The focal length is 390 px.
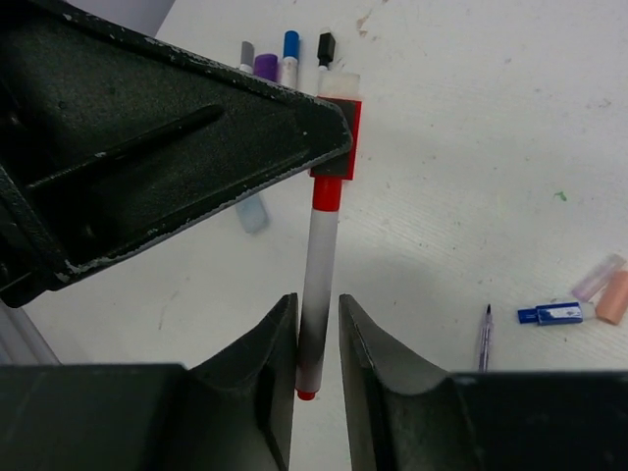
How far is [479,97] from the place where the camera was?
29.2 cm

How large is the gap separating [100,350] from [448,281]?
362 mm

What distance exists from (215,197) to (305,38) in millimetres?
342

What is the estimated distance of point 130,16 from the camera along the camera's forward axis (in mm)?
508

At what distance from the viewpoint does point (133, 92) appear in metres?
0.10

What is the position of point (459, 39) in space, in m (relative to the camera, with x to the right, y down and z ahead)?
(0.112, -0.164, 0.311)

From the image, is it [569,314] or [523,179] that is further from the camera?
[523,179]

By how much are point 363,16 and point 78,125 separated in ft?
1.10

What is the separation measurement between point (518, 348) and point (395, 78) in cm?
23.3

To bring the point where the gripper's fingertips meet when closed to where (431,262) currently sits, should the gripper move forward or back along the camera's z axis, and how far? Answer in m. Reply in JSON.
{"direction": "forward", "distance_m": 0.129}

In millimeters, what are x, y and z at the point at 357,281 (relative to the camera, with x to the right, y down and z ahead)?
(28, 31, 300)

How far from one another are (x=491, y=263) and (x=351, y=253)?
10.2 centimetres

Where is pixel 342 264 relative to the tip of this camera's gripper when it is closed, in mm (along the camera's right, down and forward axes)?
(18, 0, 159)

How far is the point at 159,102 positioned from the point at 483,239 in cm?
23.1

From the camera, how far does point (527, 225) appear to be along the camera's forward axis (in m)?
0.26

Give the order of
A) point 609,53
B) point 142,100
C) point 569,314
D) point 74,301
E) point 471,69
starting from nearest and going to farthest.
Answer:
point 142,100 < point 569,314 < point 609,53 < point 471,69 < point 74,301

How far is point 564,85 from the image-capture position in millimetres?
267

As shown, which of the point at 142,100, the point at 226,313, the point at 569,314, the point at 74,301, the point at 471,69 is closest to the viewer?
the point at 142,100

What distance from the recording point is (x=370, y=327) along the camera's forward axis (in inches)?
4.21

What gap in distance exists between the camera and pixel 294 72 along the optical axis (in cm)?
37.0

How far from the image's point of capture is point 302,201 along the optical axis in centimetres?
33.9

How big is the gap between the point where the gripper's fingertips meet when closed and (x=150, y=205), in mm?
71

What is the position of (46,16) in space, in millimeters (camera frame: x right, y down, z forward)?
(-63, -52, 88)

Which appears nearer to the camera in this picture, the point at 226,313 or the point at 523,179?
the point at 523,179

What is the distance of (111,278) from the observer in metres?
0.43

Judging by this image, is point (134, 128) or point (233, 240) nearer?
point (134, 128)

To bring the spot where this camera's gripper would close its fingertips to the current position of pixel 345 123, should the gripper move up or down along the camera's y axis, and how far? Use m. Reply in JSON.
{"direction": "up", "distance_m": 0.051}
